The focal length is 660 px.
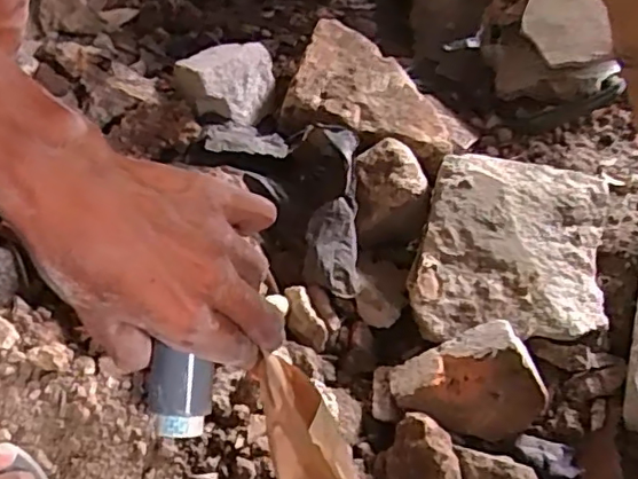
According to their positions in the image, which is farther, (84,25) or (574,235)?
(84,25)

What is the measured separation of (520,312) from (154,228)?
1.118 feet

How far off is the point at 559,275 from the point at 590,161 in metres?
0.24

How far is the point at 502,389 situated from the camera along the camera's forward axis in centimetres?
50.6

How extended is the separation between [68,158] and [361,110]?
0.40 meters

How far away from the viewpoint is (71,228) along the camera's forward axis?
0.938 ft

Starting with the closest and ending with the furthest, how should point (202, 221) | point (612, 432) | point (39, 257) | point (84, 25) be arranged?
1. point (39, 257)
2. point (202, 221)
3. point (612, 432)
4. point (84, 25)

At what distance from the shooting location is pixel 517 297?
541 millimetres

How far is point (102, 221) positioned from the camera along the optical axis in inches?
11.49

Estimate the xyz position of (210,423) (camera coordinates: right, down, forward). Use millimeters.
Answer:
(-81, 138, 496)

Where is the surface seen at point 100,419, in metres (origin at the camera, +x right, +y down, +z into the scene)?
(-0.162, 0.134, 0.492)

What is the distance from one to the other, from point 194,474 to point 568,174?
1.318ft

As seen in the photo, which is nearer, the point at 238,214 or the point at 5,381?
the point at 238,214

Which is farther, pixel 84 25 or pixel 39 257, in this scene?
pixel 84 25

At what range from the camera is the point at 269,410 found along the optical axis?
377 millimetres

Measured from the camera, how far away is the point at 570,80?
0.73 meters

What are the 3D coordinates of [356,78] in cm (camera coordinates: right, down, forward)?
(3.8, -16.2, 66.9)

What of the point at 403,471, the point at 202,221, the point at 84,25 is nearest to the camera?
the point at 202,221

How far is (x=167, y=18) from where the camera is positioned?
785mm

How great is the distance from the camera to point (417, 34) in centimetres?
83.0

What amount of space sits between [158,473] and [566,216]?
39.2 cm

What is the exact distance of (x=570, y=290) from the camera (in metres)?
0.55

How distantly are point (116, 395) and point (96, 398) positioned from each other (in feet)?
0.05
